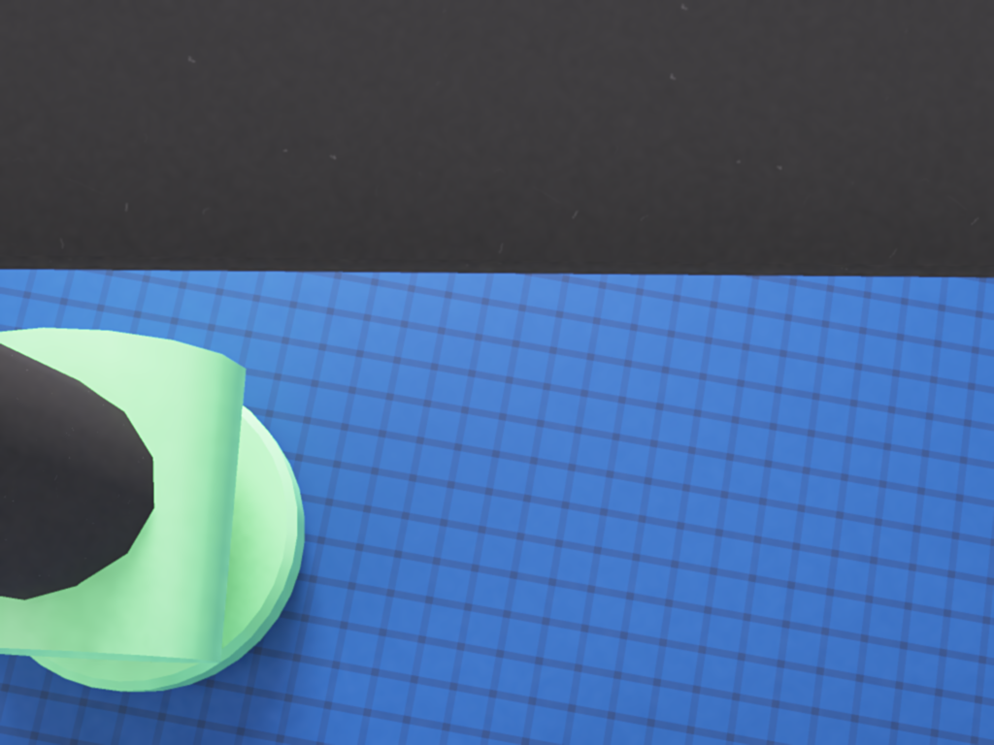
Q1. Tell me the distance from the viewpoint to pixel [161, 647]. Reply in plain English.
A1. It's 0.53 m away.

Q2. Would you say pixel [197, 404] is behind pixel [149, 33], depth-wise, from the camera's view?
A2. yes

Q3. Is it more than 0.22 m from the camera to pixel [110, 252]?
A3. no

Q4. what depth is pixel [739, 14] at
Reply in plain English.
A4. It's roughly 0.16 m from the lens.

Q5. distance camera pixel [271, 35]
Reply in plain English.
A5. Close to 0.15 m.

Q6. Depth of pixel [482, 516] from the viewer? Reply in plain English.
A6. Close to 0.68 m.

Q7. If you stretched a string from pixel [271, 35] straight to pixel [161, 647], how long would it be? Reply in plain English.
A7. They're about 0.42 m apart.

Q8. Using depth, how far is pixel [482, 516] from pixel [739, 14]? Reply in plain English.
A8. 0.53 m or so.

